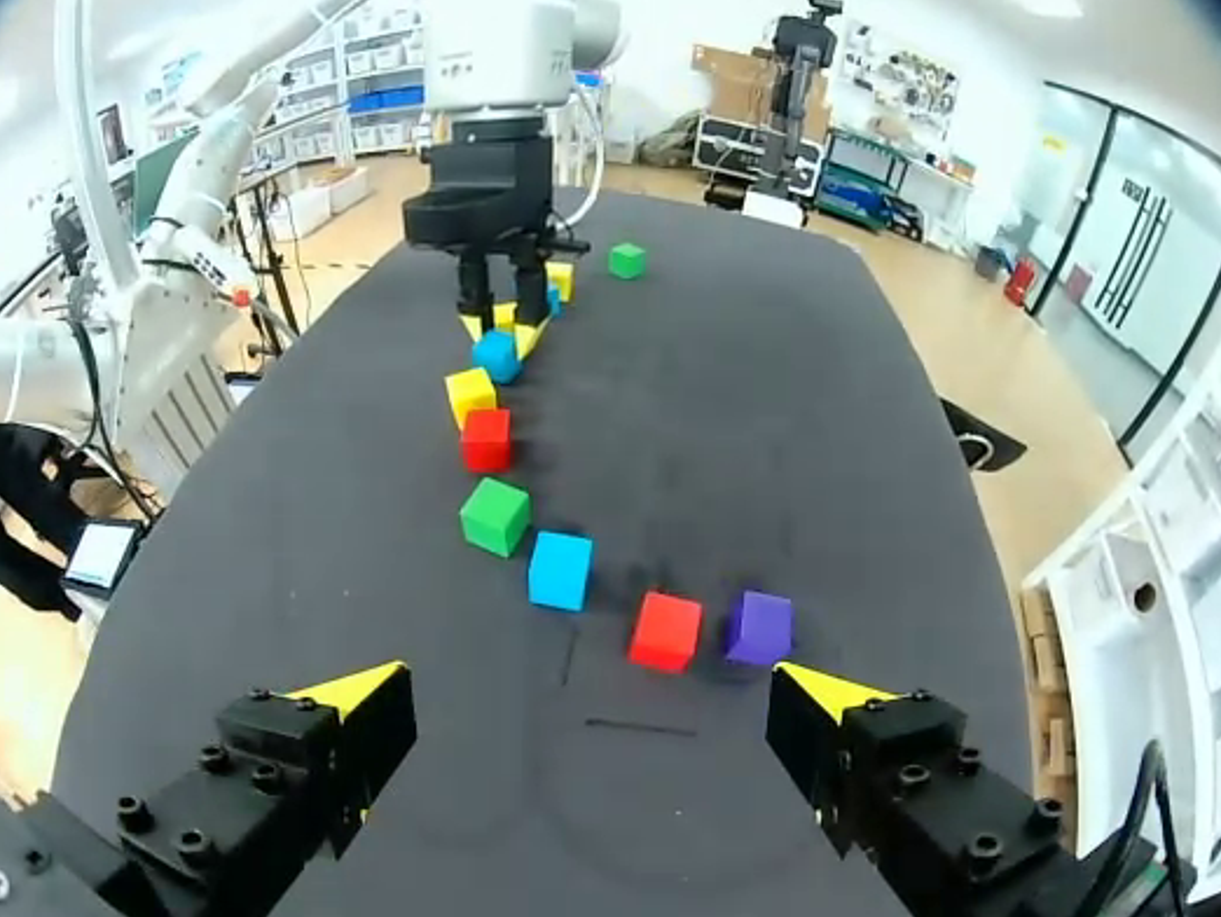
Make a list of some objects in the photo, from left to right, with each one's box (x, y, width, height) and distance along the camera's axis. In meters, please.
yellow cube: [444, 367, 54, 63]; 0.335 m
green cube: [461, 477, 70, 80]; 0.272 m
red cube: [461, 409, 51, 66]; 0.308 m
blue cube: [472, 330, 50, 56]; 0.369 m
blue cube: [529, 531, 63, 82]; 0.256 m
green cube: [610, 243, 38, 38]; 0.503 m
red cube: [629, 592, 75, 82]; 0.236 m
purple cube: [725, 592, 68, 75]; 0.244 m

